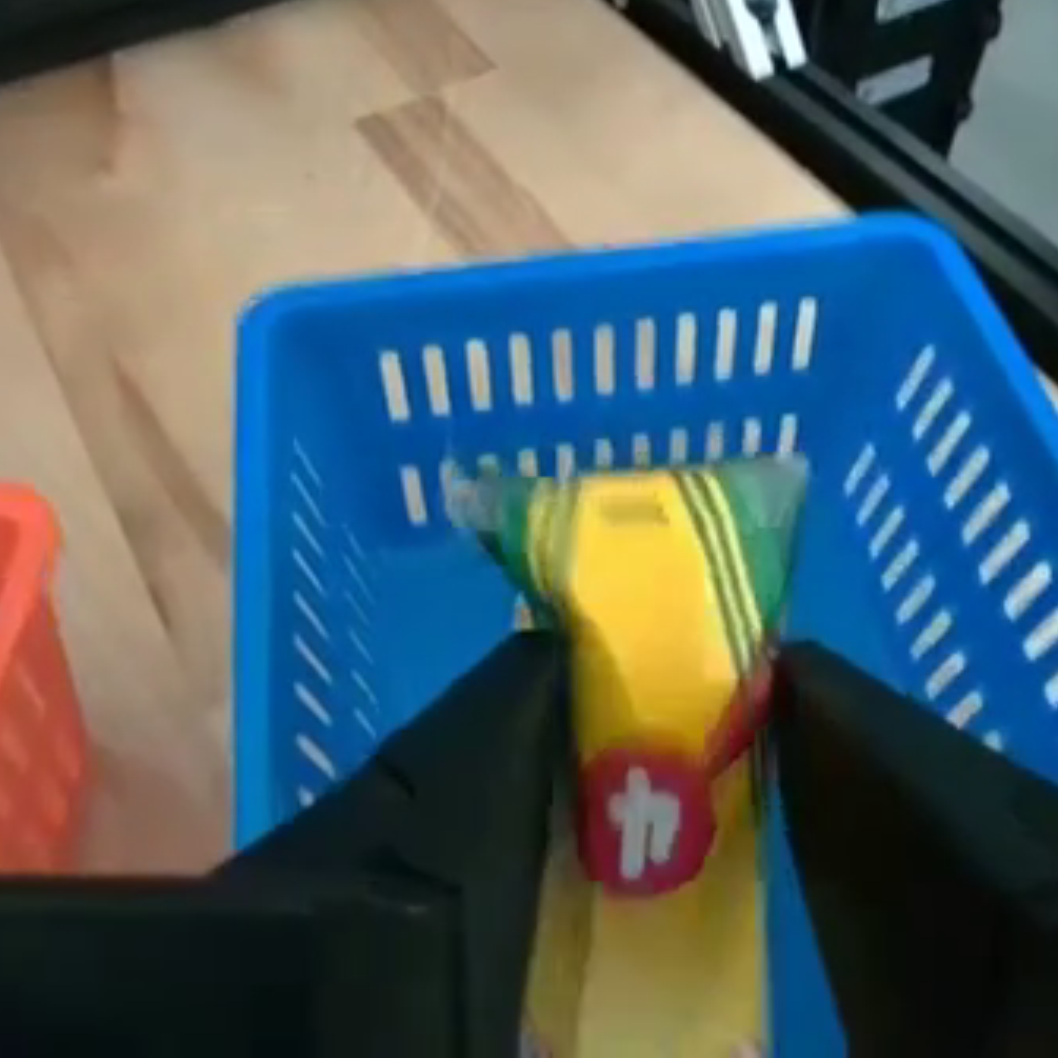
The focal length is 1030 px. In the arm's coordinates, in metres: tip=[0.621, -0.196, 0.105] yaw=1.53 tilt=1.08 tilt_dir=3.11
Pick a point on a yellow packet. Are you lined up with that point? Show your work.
Yellow packet: at (645, 604)
Where the gripper would land if lowered straight down: (656, 676)
Offset right in the picture ≈ -0.002 m
Offset up in the picture ≈ -0.003 m
Picture right, in the arm's axes = (cos(yaw), sin(yaw)) = (cos(1.53), sin(1.53)) = (0.041, 0.999)
Picture up, in the arm's axes = (-sin(yaw), cos(yaw)) = (-0.999, 0.041)
Move = offset right × picture right + offset up × picture up = -0.002 × (0.041, 0.999) + (-0.003) × (-0.999, 0.041) = (0.003, -0.002) m
New position = tip + move = (0.621, -0.196) + (0.003, -0.002) = (0.624, -0.198) m
Length of the move = √(0.003² + (-0.002)²) = 0.004 m
Lined up (within 0.02 m)? 0.004 < 0.02, so yes
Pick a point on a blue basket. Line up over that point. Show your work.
Blue basket: at (1027, 680)
Where the gripper would land if lowered straight down: (656, 676)
Offset right in the picture ≈ 0.054 m
Offset up in the picture ≈ 0.018 m
Picture right, in the arm's axes = (cos(yaw), sin(yaw)) = (cos(1.53), sin(1.53)) = (0.041, 0.999)
Picture up, in the arm's axes = (-sin(yaw), cos(yaw)) = (-0.999, 0.041)
Move = offset right × picture right + offset up × picture up = 0.054 × (0.041, 0.999) + 0.018 × (-0.999, 0.041) = (-0.016, 0.055) m
New position = tip + move = (0.621, -0.196) + (-0.016, 0.055) = (0.605, -0.141) m
Length of the move = √((-0.016)² + 0.055²) = 0.057 m
Already lined up (within 0.02 m)? 0.057 ≥ 0.02, so no
